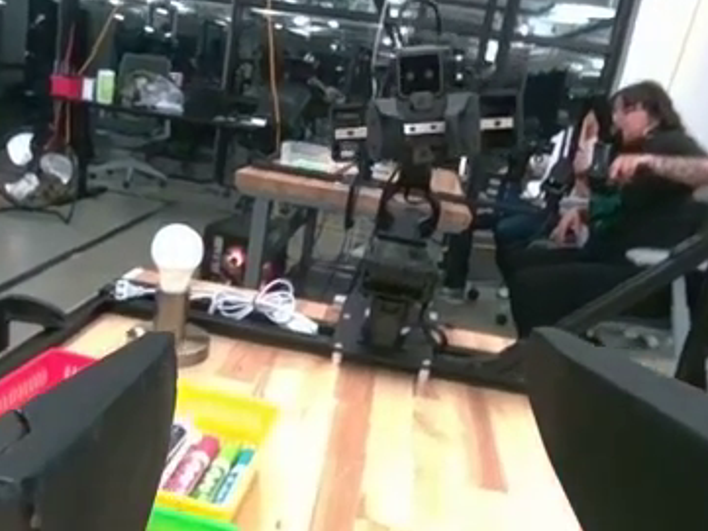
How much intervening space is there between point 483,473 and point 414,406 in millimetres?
122

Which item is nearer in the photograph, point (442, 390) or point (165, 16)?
point (442, 390)

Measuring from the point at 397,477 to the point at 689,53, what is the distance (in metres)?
3.972

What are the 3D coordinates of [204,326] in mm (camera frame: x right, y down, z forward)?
(-194, 78, 812)

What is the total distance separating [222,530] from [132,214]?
4489 mm

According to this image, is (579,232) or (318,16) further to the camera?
(318,16)

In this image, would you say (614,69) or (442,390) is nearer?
(442,390)

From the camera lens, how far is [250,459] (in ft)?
1.763

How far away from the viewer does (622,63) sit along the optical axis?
12.805ft

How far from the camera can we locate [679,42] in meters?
3.784

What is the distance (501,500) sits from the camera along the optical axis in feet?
1.903

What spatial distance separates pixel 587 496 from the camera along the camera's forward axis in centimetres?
9.3

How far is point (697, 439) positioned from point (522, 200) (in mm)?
2747

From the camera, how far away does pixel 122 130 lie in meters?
4.921

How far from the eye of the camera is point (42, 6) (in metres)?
4.400

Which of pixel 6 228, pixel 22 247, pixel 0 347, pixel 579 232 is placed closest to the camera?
pixel 0 347

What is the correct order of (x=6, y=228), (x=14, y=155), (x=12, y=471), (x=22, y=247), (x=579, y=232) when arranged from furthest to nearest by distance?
(x=14, y=155) > (x=6, y=228) > (x=22, y=247) > (x=579, y=232) > (x=12, y=471)

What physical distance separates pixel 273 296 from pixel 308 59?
3669 millimetres

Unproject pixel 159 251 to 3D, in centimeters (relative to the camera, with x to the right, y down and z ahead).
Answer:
(-22.0, -1.6, 70.2)

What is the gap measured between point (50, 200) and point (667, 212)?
3899 mm

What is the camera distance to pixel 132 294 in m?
0.830

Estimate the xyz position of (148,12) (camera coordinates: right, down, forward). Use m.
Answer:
(-1.452, -1.782, 4.312)

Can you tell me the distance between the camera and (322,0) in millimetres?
4133
